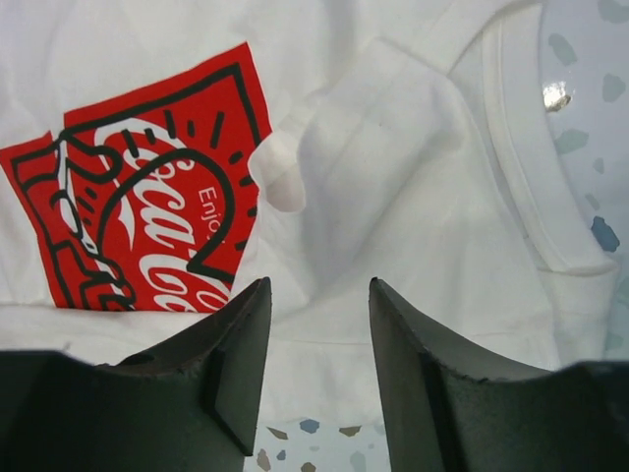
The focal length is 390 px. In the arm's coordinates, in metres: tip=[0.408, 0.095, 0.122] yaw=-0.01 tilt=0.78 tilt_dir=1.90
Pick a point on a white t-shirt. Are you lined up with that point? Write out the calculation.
White t-shirt: at (405, 169)
Where the gripper would land if it went straight down: (373, 244)
Gap right in the picture ≈ 0.020 m
Gap up in the picture ≈ 0.049 m
Picture right, in the arm's axes = (cos(yaw), sin(yaw)) = (cos(-0.01), sin(-0.01)) = (1.000, -0.010)
Picture up, in the arm's axes = (-sin(yaw), cos(yaw)) = (0.010, 1.000)
Move = gap right × picture right + gap up × picture up = 0.020 × (1.000, -0.010) + 0.049 × (0.010, 1.000) = (0.020, 0.049) m
Target = tip + move = (0.408, 0.095) + (0.020, 0.049) = (0.428, 0.144) m
Length of the move = √(0.020² + 0.049²) = 0.053 m
Lined up (within 0.02 m)? 0.053 ≥ 0.02, so no
